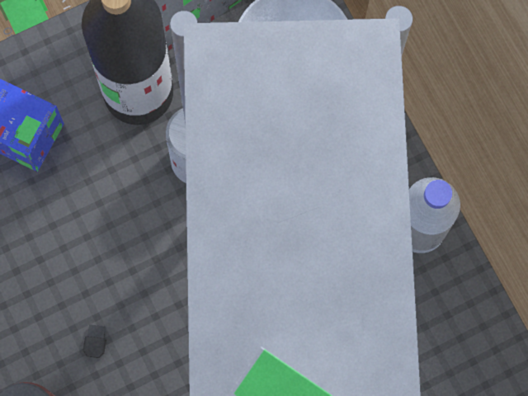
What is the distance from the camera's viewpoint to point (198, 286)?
1.031 meters

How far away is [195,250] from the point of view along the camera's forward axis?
1038mm

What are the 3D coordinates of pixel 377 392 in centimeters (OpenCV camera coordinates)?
(8.2, 14.1, 101.4)

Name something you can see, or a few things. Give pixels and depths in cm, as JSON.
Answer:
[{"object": "plug", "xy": [95, 341], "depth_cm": 165.2}]

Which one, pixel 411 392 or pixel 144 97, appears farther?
pixel 144 97

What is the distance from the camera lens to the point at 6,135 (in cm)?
164.9

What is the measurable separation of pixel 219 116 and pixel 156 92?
59.0cm

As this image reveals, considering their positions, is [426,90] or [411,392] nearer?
[411,392]

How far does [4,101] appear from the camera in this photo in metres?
1.659

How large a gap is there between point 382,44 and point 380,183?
0.364 ft

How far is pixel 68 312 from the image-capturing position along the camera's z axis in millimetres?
1672

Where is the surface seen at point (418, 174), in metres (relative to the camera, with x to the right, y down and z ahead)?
(0.191, -0.029, 1.718)

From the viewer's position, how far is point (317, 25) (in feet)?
3.553

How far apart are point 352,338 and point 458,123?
1200mm

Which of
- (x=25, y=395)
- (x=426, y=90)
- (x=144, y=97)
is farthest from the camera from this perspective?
(x=426, y=90)

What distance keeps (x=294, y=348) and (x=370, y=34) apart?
25.2cm

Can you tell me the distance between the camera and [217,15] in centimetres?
175.9

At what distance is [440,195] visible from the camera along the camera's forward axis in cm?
153.6
